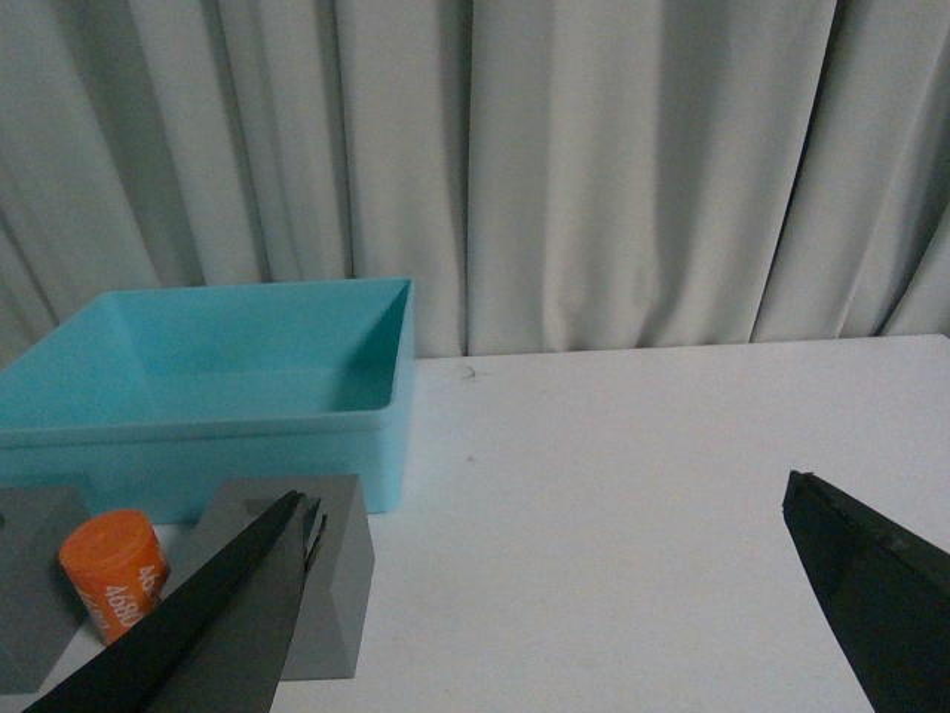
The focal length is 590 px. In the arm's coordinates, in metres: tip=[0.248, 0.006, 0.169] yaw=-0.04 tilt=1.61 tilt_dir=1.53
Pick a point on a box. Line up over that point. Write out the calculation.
Box: at (40, 608)
Where the gripper would land: below the image
Error right in the image ≈ -0.274 m
Error up in the image ≈ 0.161 m
Image right, in the arm's axes = (cos(yaw), sin(yaw)) = (cos(-0.04), sin(-0.04)) = (0.999, -0.040)
Image up, in the arm's axes = (-sin(yaw), cos(yaw)) = (0.040, 0.999)
Move = error right × image right + error up × image up = -0.274 × (0.999, -0.040) + 0.161 × (0.040, 0.999) = (-0.267, 0.172) m
Target = tip + move = (0.248, 0.006) + (-0.267, 0.172) = (-0.019, 0.178) m
Distance to move = √((-0.267)² + 0.172²) = 0.318 m
Lined up before moving (within 0.02 m)? 0.318 ≥ 0.02, so no
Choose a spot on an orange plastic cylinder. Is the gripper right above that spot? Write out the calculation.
Orange plastic cylinder: at (113, 563)
Where the gripper would land: below the image
Error right in the image ≈ -0.214 m
Error up in the image ≈ 0.156 m
Image right, in the arm's axes = (cos(yaw), sin(yaw)) = (cos(-0.04), sin(-0.04)) = (0.999, -0.040)
Image up, in the arm's axes = (-sin(yaw), cos(yaw)) = (0.040, 0.999)
Move = error right × image right + error up × image up = -0.214 × (0.999, -0.040) + 0.156 × (0.040, 0.999) = (-0.208, 0.164) m
Target = tip + move = (0.248, 0.006) + (-0.208, 0.164) = (0.040, 0.170) m
Distance to move = √((-0.208)² + 0.164²) = 0.265 m
Lined up (within 0.02 m)? 0.265 ≥ 0.02, so no
